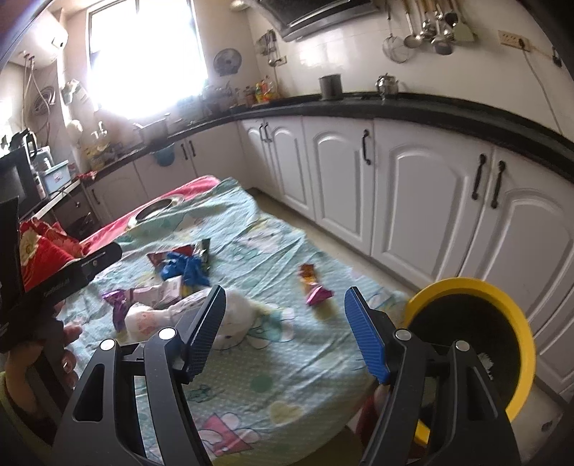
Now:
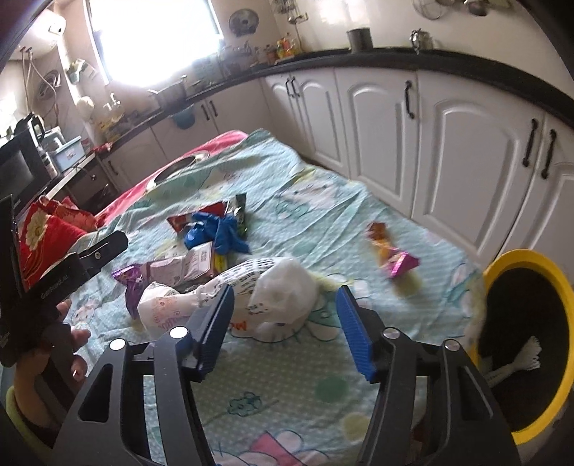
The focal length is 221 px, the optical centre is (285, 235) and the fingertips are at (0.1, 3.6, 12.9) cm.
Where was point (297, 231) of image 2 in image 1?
[247, 270]
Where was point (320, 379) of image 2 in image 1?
[254, 376]
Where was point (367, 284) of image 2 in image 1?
[294, 310]
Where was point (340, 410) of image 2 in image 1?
[267, 399]
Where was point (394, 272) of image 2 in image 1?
[308, 302]
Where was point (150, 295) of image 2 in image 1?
[135, 311]
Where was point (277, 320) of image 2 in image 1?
[226, 334]
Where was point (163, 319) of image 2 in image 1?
[145, 327]
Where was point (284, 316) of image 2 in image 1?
[231, 331]
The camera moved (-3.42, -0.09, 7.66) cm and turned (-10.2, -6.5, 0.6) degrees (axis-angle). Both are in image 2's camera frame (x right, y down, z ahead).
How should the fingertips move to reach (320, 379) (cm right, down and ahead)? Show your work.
In image 1: (254, 376)
Lens distortion: noticeable, but triangulation still works here
Corrected for the turn = (254, 376) rotated by (10.2, 6.5, -0.6) degrees = (282, 325)
Parallax in y = 325 - 379 = -54 px
Pixels from centre = 325 - 235 = 90 px
Depth = (focal length * move down - pixels from centre * move ahead) / parallax = (221 * (-0.09) - 90 * 7.66) / (-54) = (-19.89 - 689.4) / (-54) = -709.29 / (-54) = 13.1 cm
Right of the camera ~ 2.5 cm
Down from the camera ~ 10.2 cm
From the fingertips = (right, down, depth) - fingertips = (2.5, 10.2, 13.1) - (0.1, 3.6, 12.9) = (2.4, 6.6, 0.2) cm
Between the fingers? no
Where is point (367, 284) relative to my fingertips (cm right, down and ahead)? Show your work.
In image 1: (294, 310)
Lens distortion: too large to triangulate
Depth by eye ~ 18.8 cm
Right of the camera ~ 7.5 cm
Down from the camera ~ 4.5 cm
From the fingertips = (right, down, depth) - fingertips = (7.5, 4.5, 18.8) - (0.1, 3.6, 12.9) = (7.4, 0.9, 5.9) cm
Between the fingers? no
